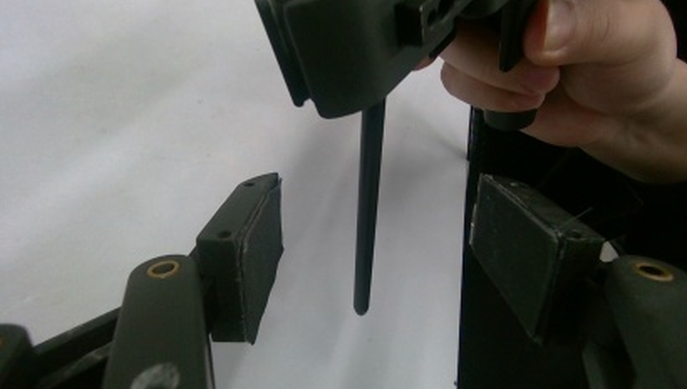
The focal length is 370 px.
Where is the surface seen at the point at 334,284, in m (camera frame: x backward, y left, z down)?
(-0.177, 0.005, 0.044)

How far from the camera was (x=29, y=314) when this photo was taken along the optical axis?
0.107 m

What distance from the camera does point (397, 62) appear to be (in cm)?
7.3

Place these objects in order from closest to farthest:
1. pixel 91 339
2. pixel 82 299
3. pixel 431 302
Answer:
1. pixel 91 339
2. pixel 82 299
3. pixel 431 302

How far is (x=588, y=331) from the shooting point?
7.2cm

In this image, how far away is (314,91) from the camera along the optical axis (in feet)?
0.221

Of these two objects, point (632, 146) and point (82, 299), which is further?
point (632, 146)

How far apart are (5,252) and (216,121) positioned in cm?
10.0

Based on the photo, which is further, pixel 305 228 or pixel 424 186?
pixel 424 186

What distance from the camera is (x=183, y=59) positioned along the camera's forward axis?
19.2 centimetres

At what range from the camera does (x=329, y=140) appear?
230 millimetres

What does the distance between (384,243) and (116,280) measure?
0.134 metres

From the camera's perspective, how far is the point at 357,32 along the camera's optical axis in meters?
0.063

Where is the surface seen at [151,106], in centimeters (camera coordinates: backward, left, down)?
(-16.7, 8.9, -4.1)

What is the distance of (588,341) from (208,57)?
0.210m

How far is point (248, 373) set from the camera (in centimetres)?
13.4

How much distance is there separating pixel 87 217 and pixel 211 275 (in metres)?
0.089
